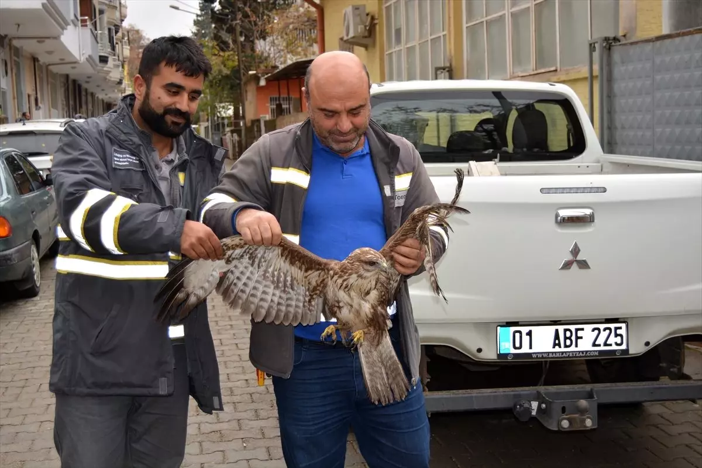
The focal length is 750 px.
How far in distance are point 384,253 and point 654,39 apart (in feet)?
21.3

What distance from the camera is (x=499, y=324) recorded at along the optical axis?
4039 mm

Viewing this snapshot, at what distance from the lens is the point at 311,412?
3.00m

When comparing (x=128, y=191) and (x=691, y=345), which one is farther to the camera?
(x=691, y=345)

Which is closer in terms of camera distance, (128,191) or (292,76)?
(128,191)

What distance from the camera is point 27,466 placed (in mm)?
4836

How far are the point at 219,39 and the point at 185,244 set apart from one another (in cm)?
4990

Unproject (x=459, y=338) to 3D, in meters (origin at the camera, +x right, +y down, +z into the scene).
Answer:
(0.59, 0.56, 4.06)

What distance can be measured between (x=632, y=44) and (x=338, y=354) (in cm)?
680

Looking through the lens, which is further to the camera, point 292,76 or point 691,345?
point 292,76

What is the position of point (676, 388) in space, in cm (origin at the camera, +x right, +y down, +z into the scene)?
(179, 85, 411)

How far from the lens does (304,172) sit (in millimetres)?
2947

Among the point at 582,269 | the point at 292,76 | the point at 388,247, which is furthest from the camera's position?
the point at 292,76

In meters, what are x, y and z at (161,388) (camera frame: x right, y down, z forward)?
(-0.75, 0.61, 2.96)

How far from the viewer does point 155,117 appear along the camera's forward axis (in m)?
3.06

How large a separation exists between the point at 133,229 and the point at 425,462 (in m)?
1.50

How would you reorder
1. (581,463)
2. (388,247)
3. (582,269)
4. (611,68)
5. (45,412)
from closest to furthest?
(388,247) → (582,269) → (581,463) → (45,412) → (611,68)

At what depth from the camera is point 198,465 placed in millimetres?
4793

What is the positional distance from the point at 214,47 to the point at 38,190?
126ft

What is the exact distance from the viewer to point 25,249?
30.0ft

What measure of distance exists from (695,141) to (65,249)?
6501 millimetres

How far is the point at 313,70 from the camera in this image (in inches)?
112

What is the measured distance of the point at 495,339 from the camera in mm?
4051
